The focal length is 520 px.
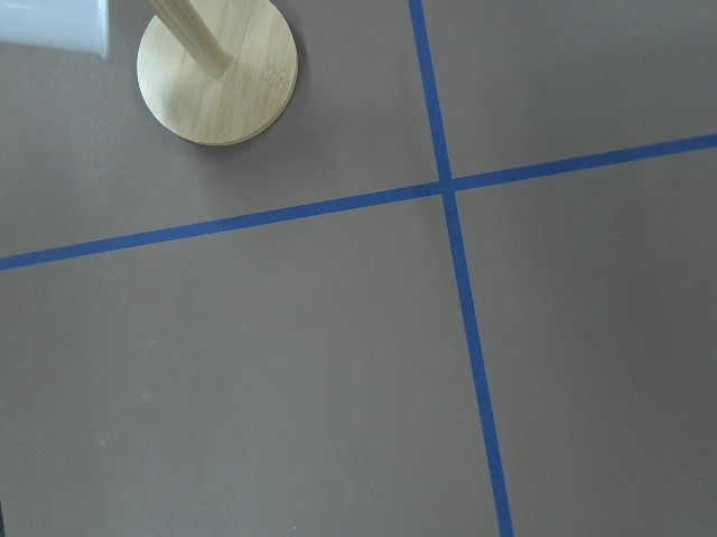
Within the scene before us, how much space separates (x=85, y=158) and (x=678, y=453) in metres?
0.513

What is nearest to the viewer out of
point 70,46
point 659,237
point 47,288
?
point 70,46

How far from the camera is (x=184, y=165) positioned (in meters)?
0.415

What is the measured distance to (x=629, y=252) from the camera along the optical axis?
391 millimetres

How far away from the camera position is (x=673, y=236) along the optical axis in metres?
0.389

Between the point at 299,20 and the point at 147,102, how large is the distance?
13.6cm

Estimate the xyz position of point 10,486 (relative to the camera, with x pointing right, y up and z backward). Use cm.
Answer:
(-28.2, -17.4, -41.8)

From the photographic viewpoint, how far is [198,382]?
1.348ft

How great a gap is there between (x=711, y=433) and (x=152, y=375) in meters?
0.428

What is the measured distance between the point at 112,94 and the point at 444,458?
0.390 meters

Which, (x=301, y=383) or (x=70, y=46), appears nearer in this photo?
(x=70, y=46)

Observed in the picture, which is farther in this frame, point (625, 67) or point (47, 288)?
point (47, 288)

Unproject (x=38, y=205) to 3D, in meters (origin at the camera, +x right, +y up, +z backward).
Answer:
(-0.260, 0.054, -0.423)

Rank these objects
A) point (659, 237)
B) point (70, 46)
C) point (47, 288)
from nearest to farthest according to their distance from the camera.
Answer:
point (70, 46)
point (659, 237)
point (47, 288)

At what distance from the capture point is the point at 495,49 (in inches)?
15.79

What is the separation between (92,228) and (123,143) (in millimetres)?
73

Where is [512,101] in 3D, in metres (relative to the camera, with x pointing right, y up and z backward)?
(0.118, 0.131, -0.399)

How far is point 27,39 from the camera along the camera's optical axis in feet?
0.926

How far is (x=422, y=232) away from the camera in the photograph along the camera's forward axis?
40.2 centimetres

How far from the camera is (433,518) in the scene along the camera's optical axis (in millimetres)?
397

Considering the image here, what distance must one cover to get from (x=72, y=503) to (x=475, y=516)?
1.045 ft

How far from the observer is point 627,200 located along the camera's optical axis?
0.392 metres

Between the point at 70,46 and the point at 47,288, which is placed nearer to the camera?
the point at 70,46
